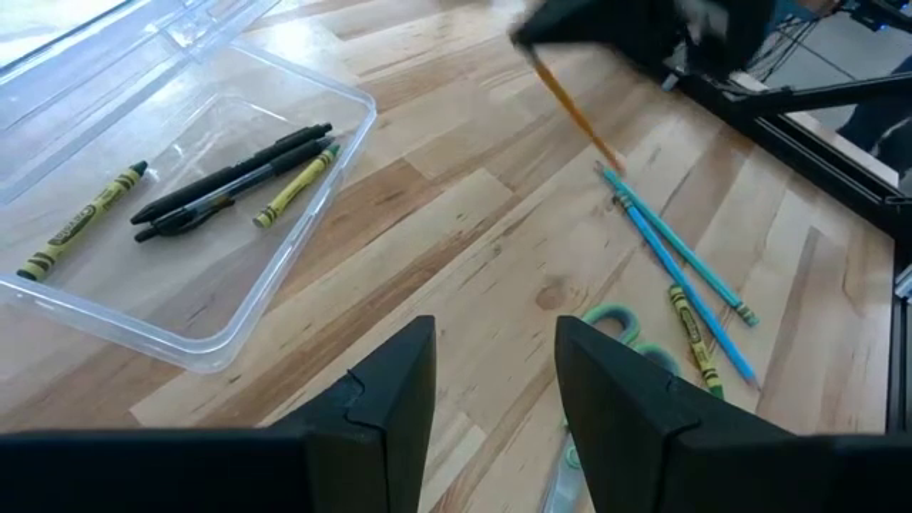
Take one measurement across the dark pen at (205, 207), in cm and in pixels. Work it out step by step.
Actual size ≈ 13.3 cm
Endpoints: (140, 241), (328, 145)
Apparent size = √((328 − 140)² + (241 − 145)²) = 211 px
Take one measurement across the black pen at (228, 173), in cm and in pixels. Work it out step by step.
Actual size ≈ 14.2 cm
Endpoints: (131, 222), (329, 124)
Apparent size = √((329 − 131)² + (222 − 124)²) = 221 px
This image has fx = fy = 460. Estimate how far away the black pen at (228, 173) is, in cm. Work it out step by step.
Distance = focal length × actual size / apparent size = 460 × 14.2 / 221 = 29.6 cm
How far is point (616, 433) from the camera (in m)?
0.074
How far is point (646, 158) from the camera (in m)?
0.459
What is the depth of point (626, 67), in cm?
56.5
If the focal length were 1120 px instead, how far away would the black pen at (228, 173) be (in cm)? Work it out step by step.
Distance = focal length × actual size / apparent size = 1120 × 14.2 / 221 = 72.0 cm
